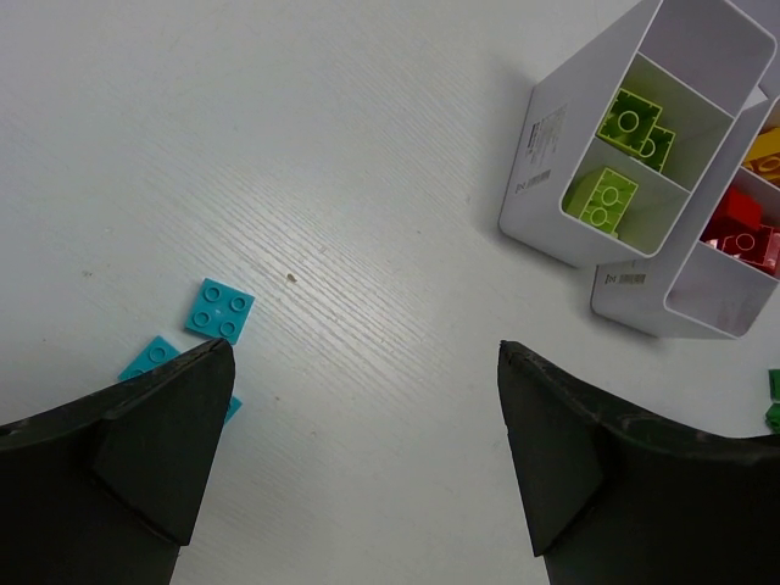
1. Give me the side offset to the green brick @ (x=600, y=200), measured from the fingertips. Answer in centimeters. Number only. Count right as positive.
16.1
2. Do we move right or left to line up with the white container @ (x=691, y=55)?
right
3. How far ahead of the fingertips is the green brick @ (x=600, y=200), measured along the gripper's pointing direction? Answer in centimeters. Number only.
18.9
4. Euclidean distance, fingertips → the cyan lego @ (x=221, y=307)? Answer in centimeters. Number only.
16.4
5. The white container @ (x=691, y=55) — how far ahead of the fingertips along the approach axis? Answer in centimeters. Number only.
26.7
